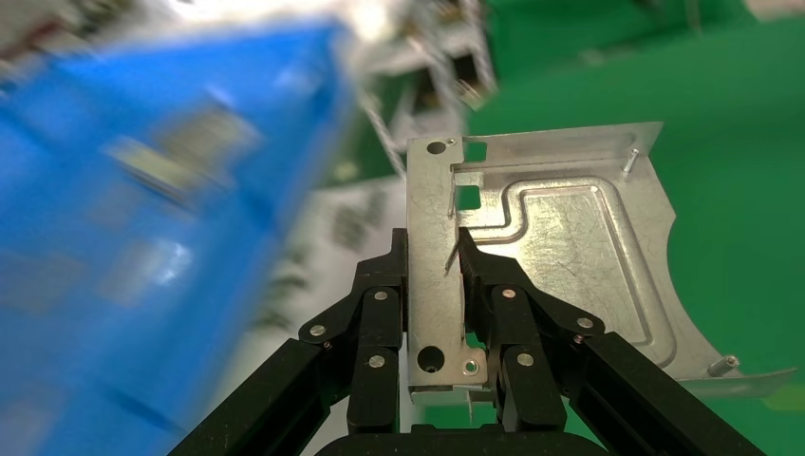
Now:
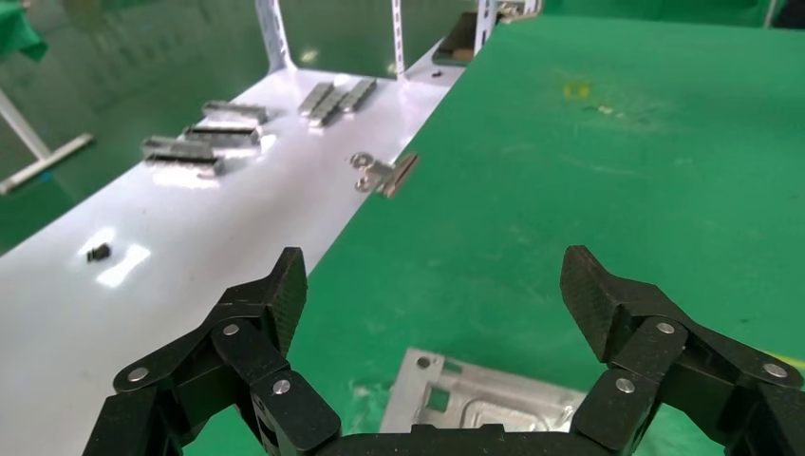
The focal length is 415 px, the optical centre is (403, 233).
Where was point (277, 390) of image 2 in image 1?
on the gripper
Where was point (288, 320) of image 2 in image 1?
on the gripper
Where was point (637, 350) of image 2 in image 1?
on the gripper
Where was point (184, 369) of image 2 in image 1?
on the gripper
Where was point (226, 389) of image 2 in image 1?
on the gripper
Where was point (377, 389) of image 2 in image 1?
out of view
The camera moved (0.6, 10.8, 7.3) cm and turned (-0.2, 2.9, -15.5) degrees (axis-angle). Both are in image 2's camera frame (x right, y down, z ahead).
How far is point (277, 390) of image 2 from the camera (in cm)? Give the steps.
In image 1: it moves with the camera, so can't triangulate
Depth ≈ 8.6 cm
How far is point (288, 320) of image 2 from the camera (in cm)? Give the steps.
In image 1: it moves with the camera, so can't triangulate
Depth ≈ 13.3 cm
